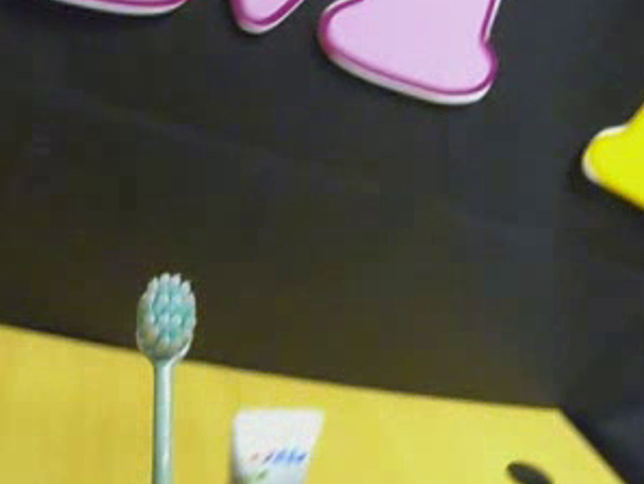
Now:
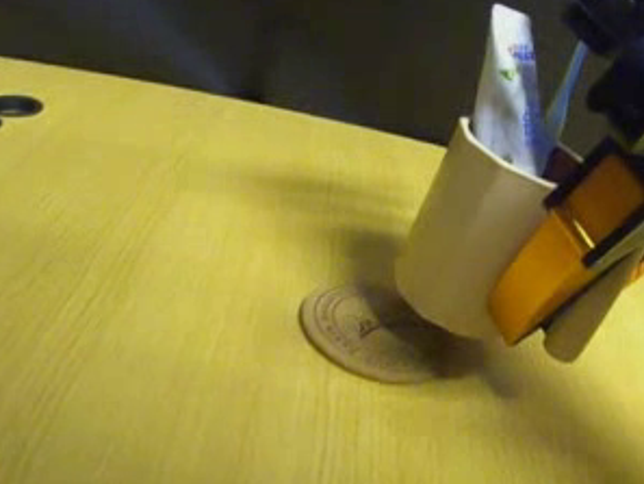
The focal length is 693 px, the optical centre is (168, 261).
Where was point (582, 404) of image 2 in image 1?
out of view
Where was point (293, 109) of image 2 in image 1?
out of view
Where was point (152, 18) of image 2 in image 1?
out of view
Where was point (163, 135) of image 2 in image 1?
out of view
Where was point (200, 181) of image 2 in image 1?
out of view
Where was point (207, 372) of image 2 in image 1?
out of view
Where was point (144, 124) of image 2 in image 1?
out of view
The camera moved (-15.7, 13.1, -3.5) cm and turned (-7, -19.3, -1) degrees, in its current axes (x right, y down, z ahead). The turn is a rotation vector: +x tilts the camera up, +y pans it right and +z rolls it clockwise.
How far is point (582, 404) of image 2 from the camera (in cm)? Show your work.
In image 1: out of view, so can't triangulate
Depth by eye ≈ 33.0 cm
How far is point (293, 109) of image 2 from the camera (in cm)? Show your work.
In image 1: out of view, so can't triangulate
Depth by eye ≈ 64.9 cm
